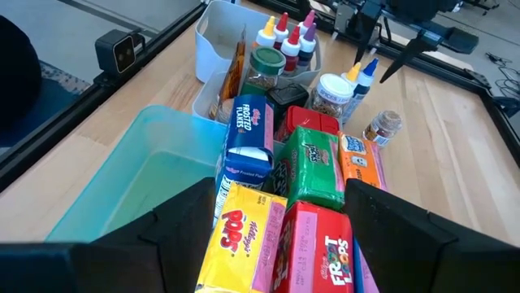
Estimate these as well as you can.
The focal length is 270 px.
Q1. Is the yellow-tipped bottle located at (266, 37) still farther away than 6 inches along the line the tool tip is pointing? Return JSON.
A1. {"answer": true}

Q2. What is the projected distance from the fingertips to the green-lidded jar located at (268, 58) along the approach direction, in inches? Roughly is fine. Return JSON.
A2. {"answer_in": 10}

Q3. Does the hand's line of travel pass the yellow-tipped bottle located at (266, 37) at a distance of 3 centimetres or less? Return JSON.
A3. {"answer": false}

